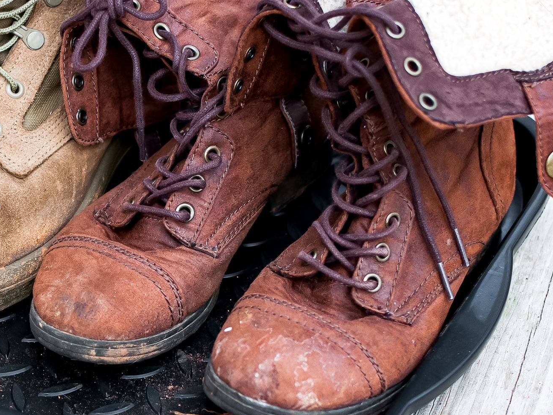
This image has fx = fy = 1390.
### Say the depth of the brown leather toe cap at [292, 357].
79.7 centimetres

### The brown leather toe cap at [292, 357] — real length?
10.0 centimetres

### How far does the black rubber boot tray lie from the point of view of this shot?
85.7 centimetres

